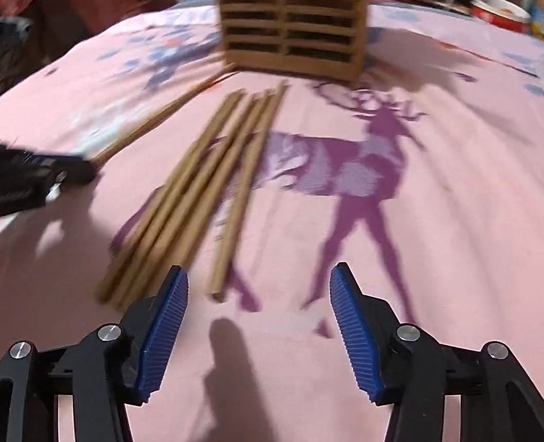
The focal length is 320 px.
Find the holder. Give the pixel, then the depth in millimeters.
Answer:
(292, 21), 245 millimeters

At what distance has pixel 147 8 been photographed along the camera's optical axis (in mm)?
1620

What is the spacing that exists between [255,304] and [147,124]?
18.2 centimetres

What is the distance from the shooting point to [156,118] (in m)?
0.247

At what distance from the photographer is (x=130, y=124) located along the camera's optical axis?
9.61 inches

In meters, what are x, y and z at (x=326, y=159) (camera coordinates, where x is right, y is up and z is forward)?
(0.035, 0.039, 0.201)

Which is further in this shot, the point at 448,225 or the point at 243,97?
the point at 243,97

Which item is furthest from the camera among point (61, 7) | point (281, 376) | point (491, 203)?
point (61, 7)

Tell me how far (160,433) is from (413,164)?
0.206 m

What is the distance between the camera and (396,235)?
0.520 ft

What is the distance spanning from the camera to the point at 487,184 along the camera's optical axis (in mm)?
174

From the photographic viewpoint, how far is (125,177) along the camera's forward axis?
20.2 centimetres

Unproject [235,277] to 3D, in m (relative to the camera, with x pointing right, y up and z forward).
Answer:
(-0.017, -0.028, 0.152)

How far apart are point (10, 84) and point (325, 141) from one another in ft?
7.406

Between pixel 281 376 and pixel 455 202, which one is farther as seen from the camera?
pixel 455 202

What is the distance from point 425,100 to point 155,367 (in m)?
0.275

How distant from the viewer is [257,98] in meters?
0.259

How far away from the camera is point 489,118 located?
8.82 inches
